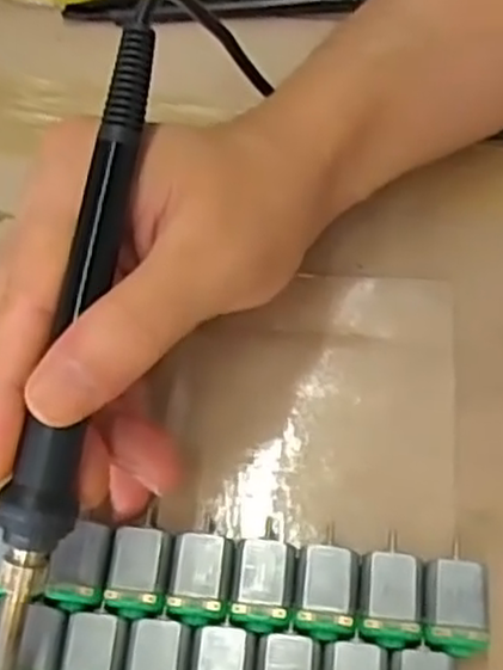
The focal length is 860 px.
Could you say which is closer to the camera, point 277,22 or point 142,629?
point 142,629

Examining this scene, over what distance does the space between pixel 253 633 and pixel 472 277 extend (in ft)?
0.489

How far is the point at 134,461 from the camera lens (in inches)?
10.30

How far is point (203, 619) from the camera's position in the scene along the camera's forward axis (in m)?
0.260

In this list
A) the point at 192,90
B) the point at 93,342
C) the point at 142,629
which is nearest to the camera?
the point at 93,342

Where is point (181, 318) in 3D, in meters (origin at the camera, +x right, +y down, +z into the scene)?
(-0.018, -0.004, 0.226)

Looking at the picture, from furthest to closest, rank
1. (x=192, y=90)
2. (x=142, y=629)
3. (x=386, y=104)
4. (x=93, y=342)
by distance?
(x=192, y=90) > (x=386, y=104) > (x=142, y=629) > (x=93, y=342)

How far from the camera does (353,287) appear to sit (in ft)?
1.050

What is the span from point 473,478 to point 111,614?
125 millimetres

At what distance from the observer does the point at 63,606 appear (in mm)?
264

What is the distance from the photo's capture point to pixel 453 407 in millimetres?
296

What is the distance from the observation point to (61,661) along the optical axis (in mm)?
257

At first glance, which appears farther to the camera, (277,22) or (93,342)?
(277,22)

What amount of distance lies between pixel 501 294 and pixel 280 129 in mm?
106

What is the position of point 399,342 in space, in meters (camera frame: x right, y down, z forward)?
(0.052, 0.003, 0.307)

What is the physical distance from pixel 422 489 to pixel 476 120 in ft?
0.437

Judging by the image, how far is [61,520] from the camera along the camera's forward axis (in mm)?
233

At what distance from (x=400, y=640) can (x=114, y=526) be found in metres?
0.095

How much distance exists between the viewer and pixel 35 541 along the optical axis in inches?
9.09

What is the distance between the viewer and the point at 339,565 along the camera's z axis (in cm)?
26.4

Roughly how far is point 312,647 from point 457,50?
0.200 meters

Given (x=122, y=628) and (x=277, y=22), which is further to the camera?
(x=277, y=22)

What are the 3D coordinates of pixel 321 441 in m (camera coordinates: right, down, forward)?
(0.024, 0.036, 0.293)
